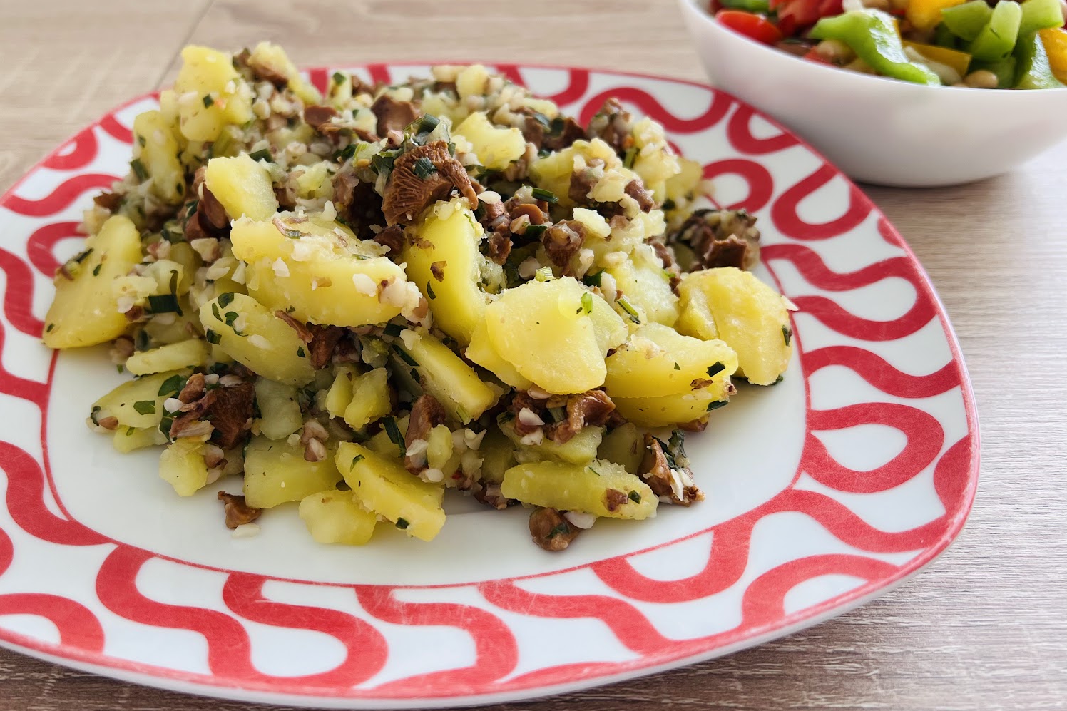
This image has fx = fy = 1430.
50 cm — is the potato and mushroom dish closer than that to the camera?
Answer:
yep
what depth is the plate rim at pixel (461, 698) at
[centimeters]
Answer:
27 cm
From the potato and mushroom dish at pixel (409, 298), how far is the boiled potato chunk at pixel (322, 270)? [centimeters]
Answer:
2 cm
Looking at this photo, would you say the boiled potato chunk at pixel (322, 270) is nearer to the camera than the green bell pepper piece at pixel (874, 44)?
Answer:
yep
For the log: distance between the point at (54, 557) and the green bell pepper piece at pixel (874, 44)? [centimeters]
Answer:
28 cm
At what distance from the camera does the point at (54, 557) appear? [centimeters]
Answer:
31 cm
